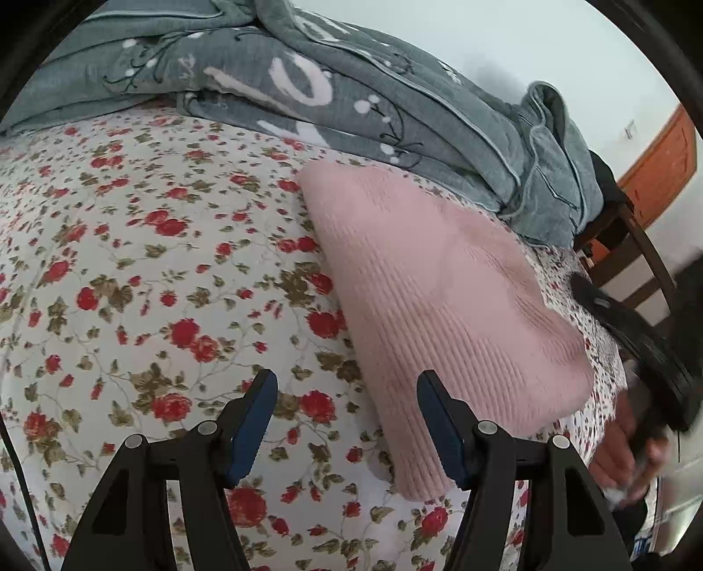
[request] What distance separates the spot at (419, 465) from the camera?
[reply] 11.7 centimetres.
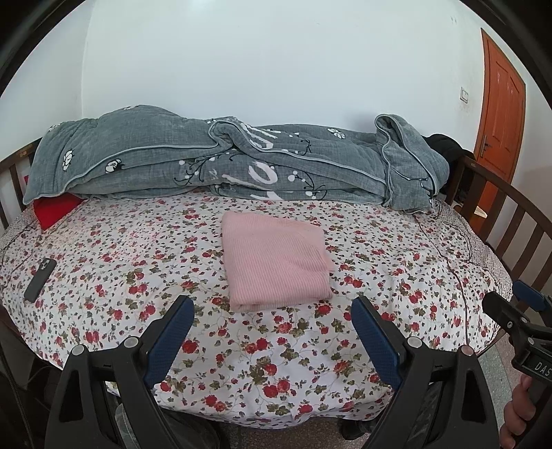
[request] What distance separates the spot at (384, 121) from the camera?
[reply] 67.0 centimetres.
